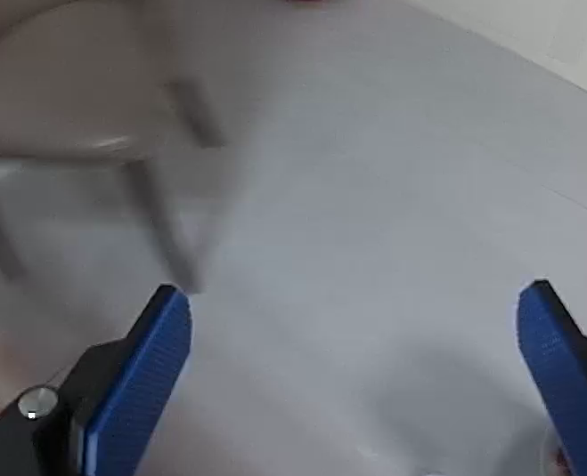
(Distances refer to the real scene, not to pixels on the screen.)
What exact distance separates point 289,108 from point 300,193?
286 millimetres

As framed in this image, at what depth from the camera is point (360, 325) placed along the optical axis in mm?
1061

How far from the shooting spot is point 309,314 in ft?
3.54

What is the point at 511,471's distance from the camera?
86.4 centimetres

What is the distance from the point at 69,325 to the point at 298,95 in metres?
0.83

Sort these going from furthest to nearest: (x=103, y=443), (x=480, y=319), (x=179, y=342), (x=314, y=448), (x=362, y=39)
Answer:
(x=362, y=39)
(x=480, y=319)
(x=314, y=448)
(x=179, y=342)
(x=103, y=443)

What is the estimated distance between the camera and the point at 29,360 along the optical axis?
1058 mm

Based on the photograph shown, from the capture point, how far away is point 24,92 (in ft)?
2.75

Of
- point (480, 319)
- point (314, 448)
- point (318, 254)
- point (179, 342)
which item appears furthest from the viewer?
point (318, 254)

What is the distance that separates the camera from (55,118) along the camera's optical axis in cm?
79.8

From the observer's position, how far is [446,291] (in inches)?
42.70

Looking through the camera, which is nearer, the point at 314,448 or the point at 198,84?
the point at 314,448

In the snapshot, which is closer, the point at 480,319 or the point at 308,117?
the point at 480,319

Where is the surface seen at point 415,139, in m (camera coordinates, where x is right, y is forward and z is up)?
(0.304, 1.325, 0.244)

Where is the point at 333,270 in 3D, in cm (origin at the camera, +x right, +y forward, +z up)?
(8.2, 113.4, -6.7)

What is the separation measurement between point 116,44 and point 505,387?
0.95m

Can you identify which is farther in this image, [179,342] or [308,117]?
[308,117]

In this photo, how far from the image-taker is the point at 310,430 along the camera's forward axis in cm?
95.1

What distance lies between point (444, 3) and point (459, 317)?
3.464 feet

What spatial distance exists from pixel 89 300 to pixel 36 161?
16.06 inches

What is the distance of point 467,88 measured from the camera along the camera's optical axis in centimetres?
142.1

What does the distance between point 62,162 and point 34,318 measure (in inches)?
18.80

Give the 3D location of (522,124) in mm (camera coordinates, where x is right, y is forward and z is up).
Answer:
(603, 1333, 292)
